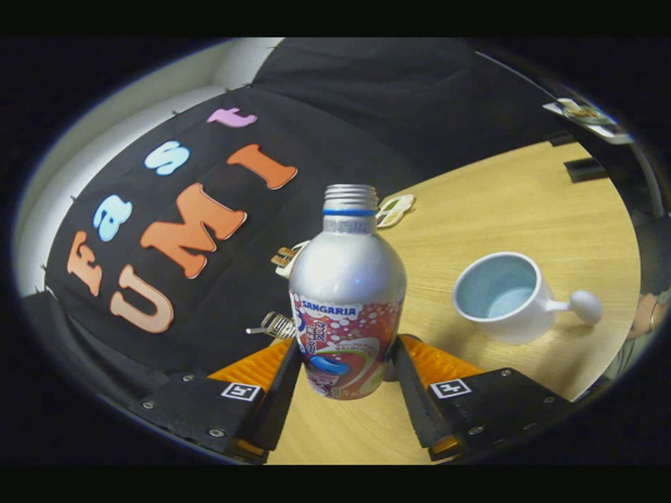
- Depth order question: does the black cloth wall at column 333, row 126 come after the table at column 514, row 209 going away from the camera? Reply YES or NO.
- YES
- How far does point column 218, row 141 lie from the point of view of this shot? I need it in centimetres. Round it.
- Depth: 61 cm.
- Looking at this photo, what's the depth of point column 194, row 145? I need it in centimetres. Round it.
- Approximately 59 cm.
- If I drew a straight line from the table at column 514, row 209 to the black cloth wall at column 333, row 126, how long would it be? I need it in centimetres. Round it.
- It comes to 67 cm.
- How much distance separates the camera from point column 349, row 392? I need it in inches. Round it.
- 4 in.
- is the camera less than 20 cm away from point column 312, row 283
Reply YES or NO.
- YES
